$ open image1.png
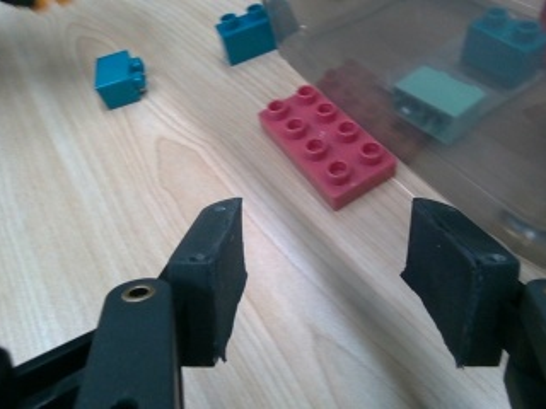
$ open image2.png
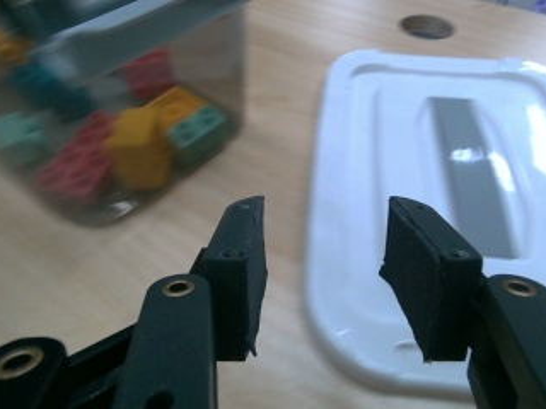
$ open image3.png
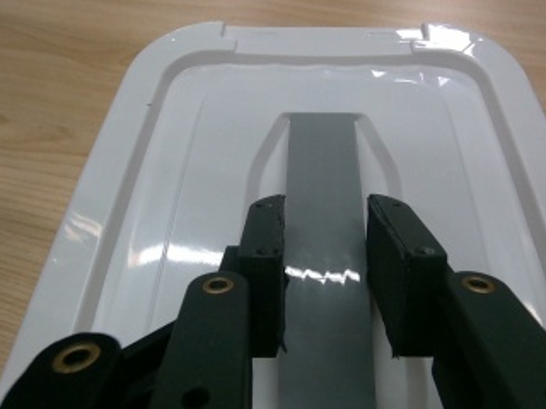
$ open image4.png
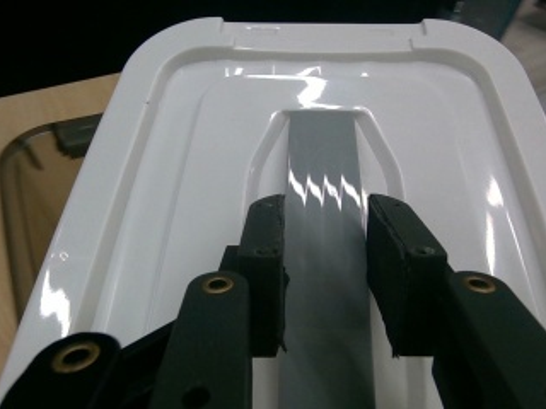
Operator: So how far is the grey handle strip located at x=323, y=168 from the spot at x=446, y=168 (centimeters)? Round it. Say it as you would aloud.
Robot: six centimetres
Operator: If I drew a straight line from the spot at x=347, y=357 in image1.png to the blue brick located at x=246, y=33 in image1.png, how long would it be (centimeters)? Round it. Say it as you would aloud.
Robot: eighteen centimetres
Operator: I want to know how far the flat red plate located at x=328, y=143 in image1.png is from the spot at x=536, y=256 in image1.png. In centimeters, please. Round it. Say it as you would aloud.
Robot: nine centimetres
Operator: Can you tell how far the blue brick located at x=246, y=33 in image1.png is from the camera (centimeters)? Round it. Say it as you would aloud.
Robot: twenty-one centimetres
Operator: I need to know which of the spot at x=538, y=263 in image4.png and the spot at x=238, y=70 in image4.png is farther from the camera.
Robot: the spot at x=238, y=70 in image4.png
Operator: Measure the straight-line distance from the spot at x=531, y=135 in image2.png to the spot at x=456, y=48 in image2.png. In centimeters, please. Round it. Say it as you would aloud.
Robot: eleven centimetres
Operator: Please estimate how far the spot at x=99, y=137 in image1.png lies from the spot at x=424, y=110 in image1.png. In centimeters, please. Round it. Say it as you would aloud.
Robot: seventeen centimetres
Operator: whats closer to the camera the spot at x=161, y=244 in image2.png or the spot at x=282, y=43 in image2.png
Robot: the spot at x=161, y=244 in image2.png
